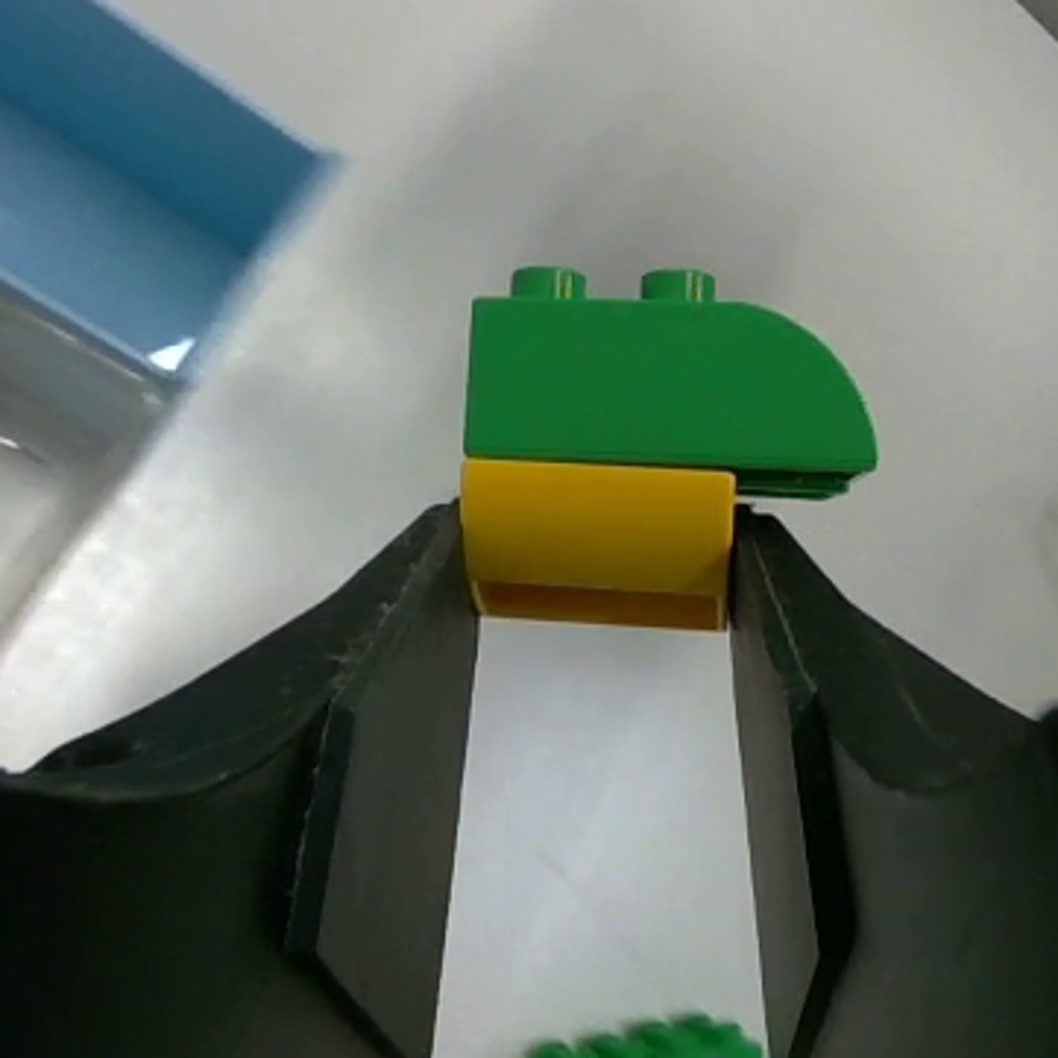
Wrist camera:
the lime green lego at column 681, row 376 maximum length: 4.6 cm
width of the yellow lego at column 570, row 540 in scene: 3.1 cm
the lime green lego at column 681, row 376 ↔ the yellow lego at column 570, row 540 distance: 2.3 cm
